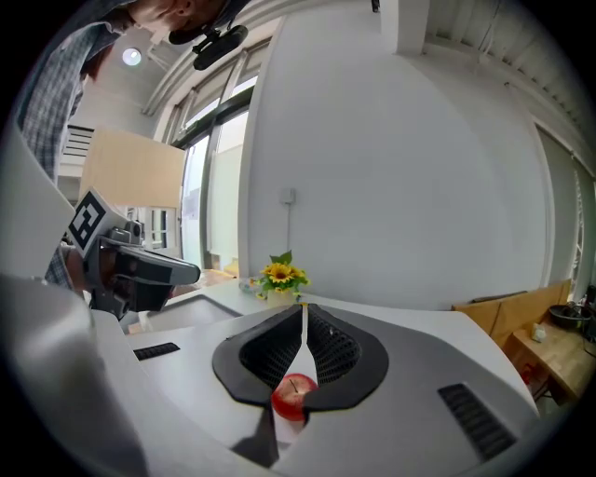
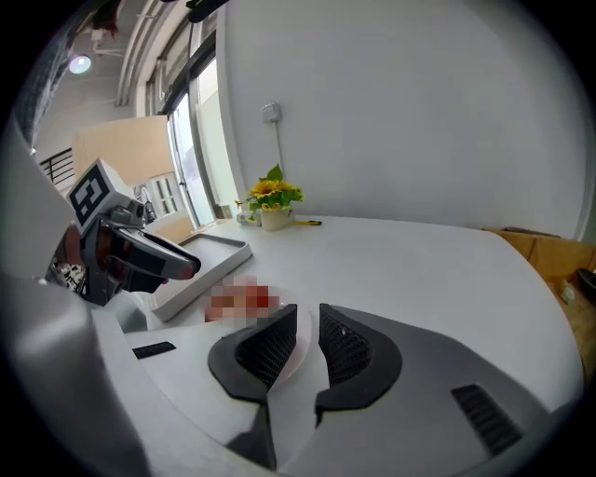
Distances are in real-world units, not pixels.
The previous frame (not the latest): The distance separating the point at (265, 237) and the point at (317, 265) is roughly 34.0 centimetres.
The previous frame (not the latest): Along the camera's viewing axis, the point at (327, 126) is 63.6 centimetres out.
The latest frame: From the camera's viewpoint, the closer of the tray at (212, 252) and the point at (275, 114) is the tray at (212, 252).
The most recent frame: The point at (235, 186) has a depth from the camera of 80.1 centimetres.
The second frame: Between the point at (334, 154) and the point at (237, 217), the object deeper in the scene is the point at (237, 217).
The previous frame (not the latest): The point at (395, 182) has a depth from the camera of 54.5 centimetres.
